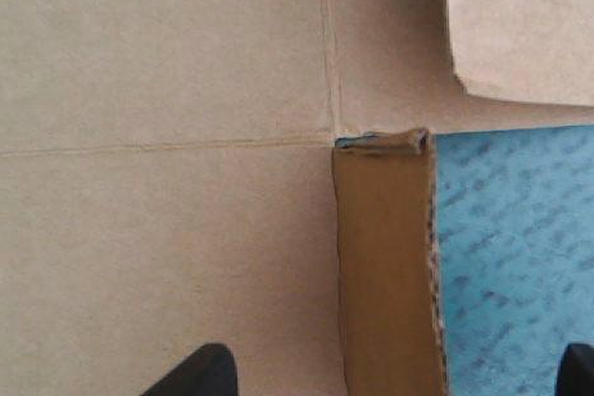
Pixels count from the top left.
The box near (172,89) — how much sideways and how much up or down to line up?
left by 6.6 cm / up by 4.3 cm
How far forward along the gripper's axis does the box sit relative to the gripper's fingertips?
8.9 cm
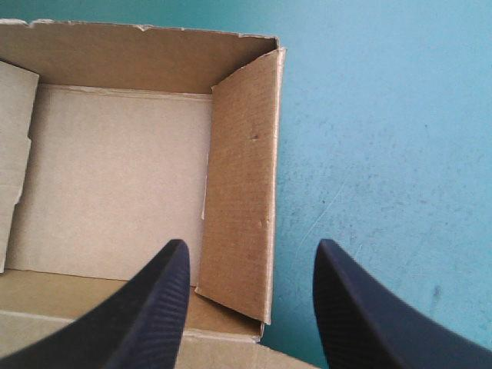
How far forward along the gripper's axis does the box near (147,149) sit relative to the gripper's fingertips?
20.0 cm
